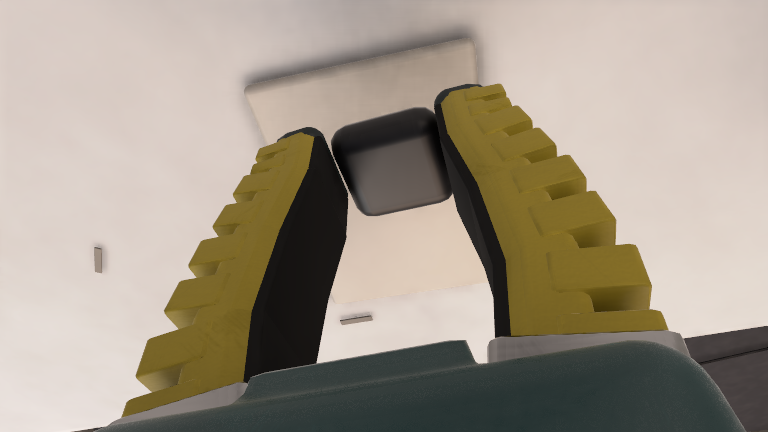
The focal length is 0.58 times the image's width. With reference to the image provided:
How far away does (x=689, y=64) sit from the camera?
174mm

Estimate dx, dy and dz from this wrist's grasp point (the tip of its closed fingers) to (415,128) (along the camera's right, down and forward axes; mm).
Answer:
(8, -8, -7)

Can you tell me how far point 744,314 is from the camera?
0.269 metres

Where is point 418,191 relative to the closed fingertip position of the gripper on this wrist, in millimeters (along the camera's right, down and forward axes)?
(10, 10, 7)

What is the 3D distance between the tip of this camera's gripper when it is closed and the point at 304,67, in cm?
6.2

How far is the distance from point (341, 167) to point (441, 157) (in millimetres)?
31

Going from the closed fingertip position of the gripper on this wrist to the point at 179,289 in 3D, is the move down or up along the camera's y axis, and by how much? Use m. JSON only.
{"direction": "down", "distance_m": 0.033}

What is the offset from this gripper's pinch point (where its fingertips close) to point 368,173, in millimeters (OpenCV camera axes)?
(-6, 4, 3)

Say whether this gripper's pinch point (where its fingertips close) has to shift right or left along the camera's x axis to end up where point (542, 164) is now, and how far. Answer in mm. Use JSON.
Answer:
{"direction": "right", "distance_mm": 30}

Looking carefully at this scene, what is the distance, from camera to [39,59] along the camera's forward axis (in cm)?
17.2

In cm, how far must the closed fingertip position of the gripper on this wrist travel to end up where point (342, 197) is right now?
1.9

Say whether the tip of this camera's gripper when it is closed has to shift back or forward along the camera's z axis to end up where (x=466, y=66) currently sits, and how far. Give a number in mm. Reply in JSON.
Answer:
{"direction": "forward", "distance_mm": 29}

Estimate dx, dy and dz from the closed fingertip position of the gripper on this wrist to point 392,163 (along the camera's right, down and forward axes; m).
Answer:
(0.001, 0.002, 0.000)

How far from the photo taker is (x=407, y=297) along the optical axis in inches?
10.15

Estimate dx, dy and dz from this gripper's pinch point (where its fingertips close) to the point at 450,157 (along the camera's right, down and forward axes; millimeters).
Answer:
(14, 4, -32)

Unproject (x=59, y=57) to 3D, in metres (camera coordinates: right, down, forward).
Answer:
(-0.122, -0.060, 0.172)

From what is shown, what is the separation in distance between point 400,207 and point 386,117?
0.102 ft

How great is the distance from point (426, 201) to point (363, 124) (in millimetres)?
33

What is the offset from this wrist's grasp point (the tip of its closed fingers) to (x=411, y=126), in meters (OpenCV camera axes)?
(0.007, -0.008, -0.007)

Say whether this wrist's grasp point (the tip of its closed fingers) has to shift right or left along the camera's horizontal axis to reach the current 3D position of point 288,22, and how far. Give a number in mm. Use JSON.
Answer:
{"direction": "left", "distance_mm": 36}
